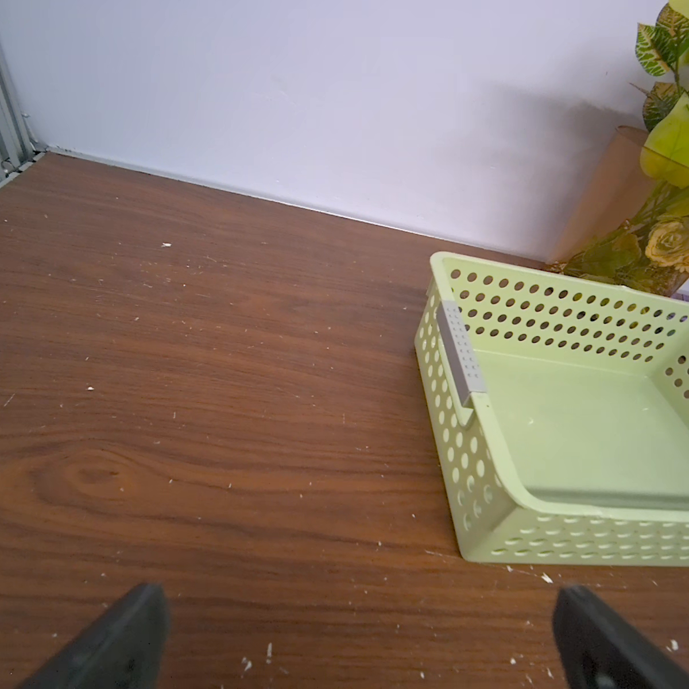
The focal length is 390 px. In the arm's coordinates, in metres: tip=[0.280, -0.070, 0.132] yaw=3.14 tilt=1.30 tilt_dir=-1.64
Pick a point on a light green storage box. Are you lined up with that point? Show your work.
Light green storage box: at (647, 546)
Spot straight below the gripper: below the image
Error right in the image: about 0.188 m
Error up in the image: about 0.061 m
Image right, in the arm's axes = (cos(yaw), sin(yaw)) = (cos(3.14), sin(3.14)) = (-1.000, 0.002)
Image up, in the arm's axes = (-sin(yaw), cos(yaw)) = (-0.002, -1.000)
Move = error right * image right + error up * image up = 0.188 * (-1.000, 0.002) + 0.061 * (-0.002, -1.000) = (-0.188, -0.061) m
New position = tip + move = (0.280, -0.070) + (-0.188, -0.061) = (0.092, -0.131) m
Length of the move = sqrt((-0.188)^2 + (-0.061)^2) = 0.198 m
Lined up (within 0.02 m)? 0.198 >= 0.02, so no
